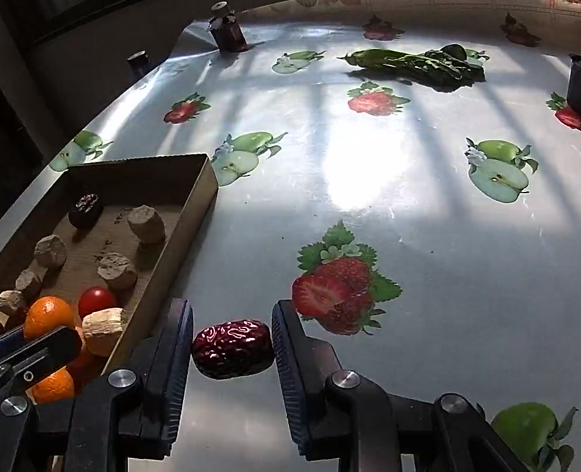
Weighing the point at column 149, row 150 against the sixth @ column 103, row 331 for camera distance, the nearer is the sixth @ column 103, row 331.
Weighing the point at column 415, row 233 against the point at column 147, row 89 for camera distance, the nearer is the point at column 415, row 233.
Weighing the point at column 23, row 136 against the point at column 150, row 395 for camera distance, the nearer is the point at column 150, row 395.
The point at column 151, row 208 has a depth from the camera of 28.8 cm.
Measured from the camera, the point at column 38, row 214 is 33.0 cm away.
The real-world distance between the sixth @ column 103, row 331 and the point at column 150, row 395 is approximately 16.6 cm.
The vector from the point at column 38, row 214 to the point at column 149, row 150 has a length of 16.2 cm.
